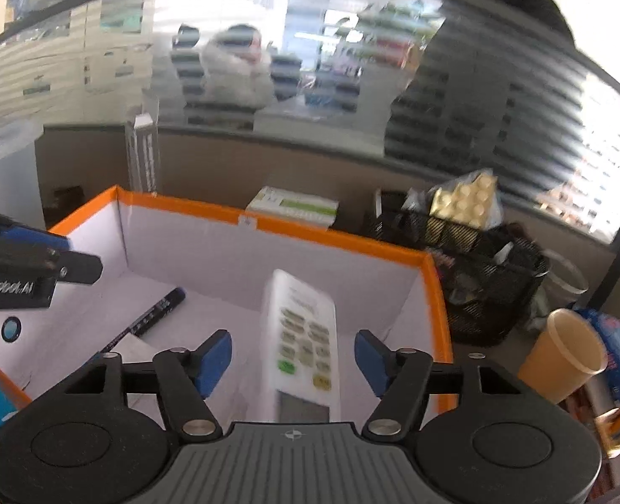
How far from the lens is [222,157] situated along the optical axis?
358mm

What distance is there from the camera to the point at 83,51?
0.983ft

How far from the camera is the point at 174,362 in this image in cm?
8.1

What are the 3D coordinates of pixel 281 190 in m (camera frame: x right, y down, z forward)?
(-0.033, -0.072, 0.364)

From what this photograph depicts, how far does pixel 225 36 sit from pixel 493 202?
353 mm

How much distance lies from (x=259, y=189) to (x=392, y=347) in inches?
9.28

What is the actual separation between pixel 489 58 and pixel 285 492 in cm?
37.2

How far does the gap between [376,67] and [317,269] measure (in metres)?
0.216

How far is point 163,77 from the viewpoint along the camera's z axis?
32.0 centimetres

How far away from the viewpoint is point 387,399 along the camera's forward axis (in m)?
0.067

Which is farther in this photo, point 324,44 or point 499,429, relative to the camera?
point 324,44

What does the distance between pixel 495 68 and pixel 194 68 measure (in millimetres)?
339

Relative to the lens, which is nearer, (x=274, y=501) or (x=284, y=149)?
(x=274, y=501)

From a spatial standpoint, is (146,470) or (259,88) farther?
(259,88)

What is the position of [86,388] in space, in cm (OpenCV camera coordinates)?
(-5.8, 3.6, 6.2)

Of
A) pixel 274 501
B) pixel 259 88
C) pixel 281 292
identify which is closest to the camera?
pixel 274 501

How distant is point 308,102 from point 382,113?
0.264ft

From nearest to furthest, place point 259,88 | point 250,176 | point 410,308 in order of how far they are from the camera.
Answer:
point 410,308 < point 259,88 < point 250,176

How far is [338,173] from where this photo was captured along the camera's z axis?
0.345m

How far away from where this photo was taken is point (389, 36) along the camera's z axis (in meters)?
0.260

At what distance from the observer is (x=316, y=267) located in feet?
0.819

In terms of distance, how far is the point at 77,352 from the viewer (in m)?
0.209

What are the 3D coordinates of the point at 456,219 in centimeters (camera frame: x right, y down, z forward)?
(16.2, -3.6, 32.0)
